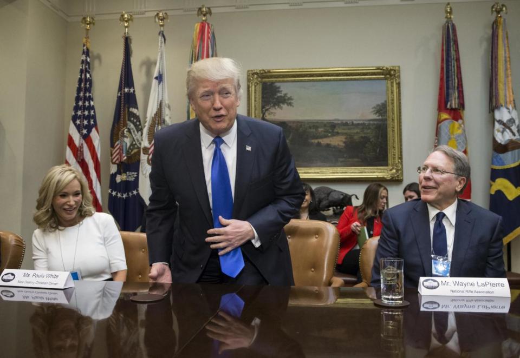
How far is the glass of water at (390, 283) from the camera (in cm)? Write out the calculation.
Endpoints: (391, 257), (391, 303)
Real span ≈ 14.7 cm
Span in pixels = 303 − 257 = 46 px
Focal length ≈ 510 px
Distance from the camera = focal length × real span / span in pixels = 510 × 14.7 / 46 = 163.0 cm
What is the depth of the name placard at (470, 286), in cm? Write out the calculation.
Endpoints: (418, 286), (509, 288)
Real span ≈ 30.6 cm
Span in pixels = √((509 − 418)² + (288 − 286)²) = 91 px
Distance from the camera = focal length × real span / span in pixels = 510 × 30.6 / 91 = 171.5 cm
